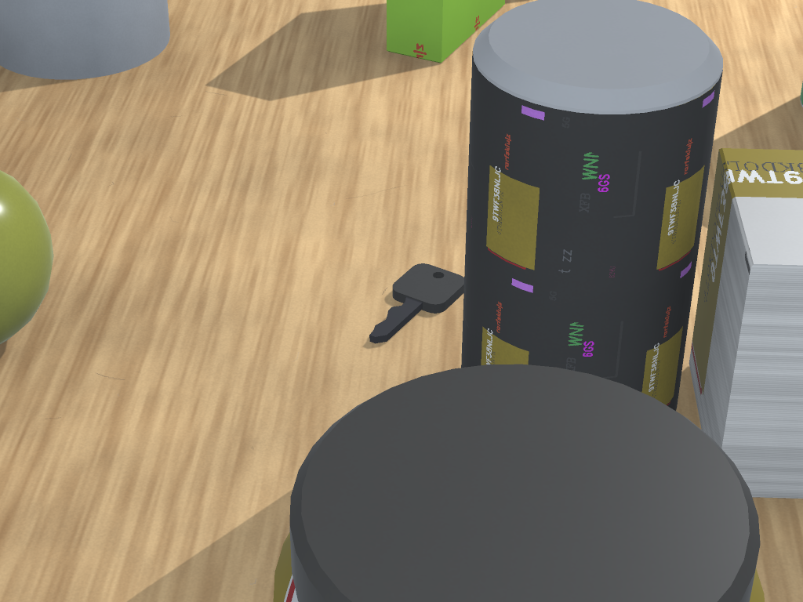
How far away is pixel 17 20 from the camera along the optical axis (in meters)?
0.648

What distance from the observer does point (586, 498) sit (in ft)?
0.856

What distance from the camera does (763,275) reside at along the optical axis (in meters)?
0.400

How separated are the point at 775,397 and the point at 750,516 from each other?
170 mm

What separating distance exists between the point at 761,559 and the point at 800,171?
0.109m

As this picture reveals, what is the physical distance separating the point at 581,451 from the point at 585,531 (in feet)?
0.067

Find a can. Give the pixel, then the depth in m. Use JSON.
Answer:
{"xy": [587, 189], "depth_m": 0.397}

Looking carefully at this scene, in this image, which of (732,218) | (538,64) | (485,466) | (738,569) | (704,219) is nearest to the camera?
(738,569)

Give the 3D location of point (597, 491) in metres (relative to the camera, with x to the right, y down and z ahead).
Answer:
(0.033, 0.032, 0.262)

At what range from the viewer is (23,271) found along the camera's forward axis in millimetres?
473

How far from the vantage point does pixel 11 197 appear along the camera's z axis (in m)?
0.476

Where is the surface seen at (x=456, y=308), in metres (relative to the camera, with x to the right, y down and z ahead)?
(0.019, 0.002, 0.520)

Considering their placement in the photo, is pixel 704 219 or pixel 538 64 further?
pixel 704 219

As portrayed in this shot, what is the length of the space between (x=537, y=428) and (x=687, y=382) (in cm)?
22.1

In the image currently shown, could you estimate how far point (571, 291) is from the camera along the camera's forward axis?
1.364ft

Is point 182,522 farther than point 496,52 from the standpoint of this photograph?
Yes

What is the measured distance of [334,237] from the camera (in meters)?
0.557

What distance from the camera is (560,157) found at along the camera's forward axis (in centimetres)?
39.4
